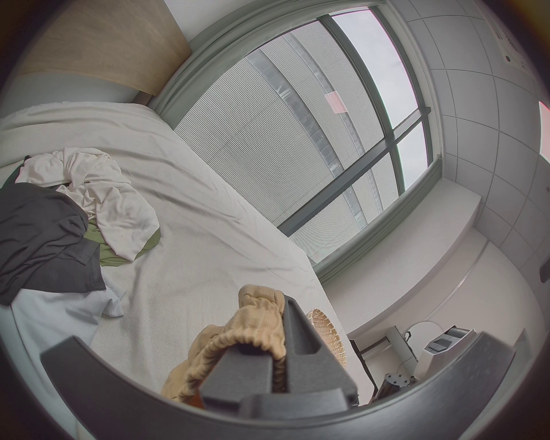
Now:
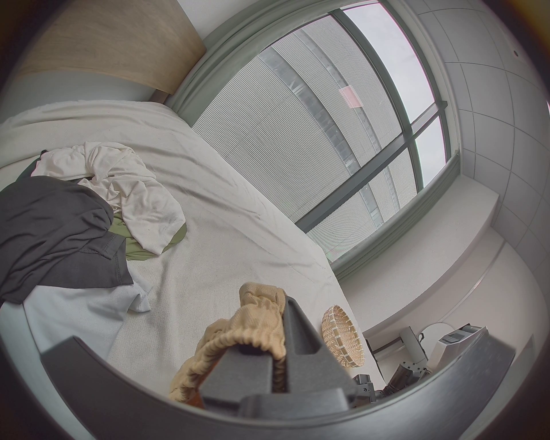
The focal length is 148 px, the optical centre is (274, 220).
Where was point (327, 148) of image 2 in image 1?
[309, 152]
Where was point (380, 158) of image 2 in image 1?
[363, 162]
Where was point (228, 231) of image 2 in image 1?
[204, 237]
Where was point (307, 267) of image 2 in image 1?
[288, 271]
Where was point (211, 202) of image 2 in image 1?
[188, 207]
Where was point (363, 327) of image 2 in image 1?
[347, 329]
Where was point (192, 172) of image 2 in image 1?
[170, 176]
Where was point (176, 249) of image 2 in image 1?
[149, 255]
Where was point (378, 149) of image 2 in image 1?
[361, 153]
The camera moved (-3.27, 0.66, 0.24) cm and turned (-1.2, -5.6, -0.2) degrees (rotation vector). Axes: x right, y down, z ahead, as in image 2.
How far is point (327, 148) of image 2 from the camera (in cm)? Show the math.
In image 1: (309, 152)
Lens distortion: too large to triangulate
Depth by eye ≈ 118.7 cm
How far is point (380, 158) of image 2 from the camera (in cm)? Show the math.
In image 1: (363, 162)
Lens distortion: too large to triangulate
Depth by eye ≈ 123.0 cm
